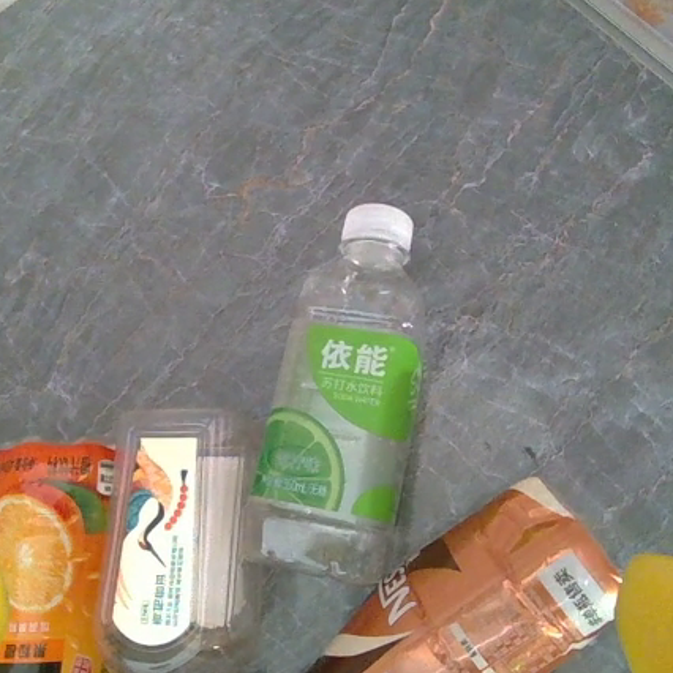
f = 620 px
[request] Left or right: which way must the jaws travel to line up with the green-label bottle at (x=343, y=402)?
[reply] Right
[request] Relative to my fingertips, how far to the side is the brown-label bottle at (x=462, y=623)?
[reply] 0.050 m right
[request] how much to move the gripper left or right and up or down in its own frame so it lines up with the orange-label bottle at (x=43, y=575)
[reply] 0.107 m left / 0.117 m down
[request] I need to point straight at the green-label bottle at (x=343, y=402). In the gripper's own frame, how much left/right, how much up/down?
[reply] 0.013 m right / 0.051 m down
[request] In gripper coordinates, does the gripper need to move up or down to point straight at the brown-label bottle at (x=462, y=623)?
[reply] Down
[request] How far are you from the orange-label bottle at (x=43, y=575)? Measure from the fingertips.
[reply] 0.194 m
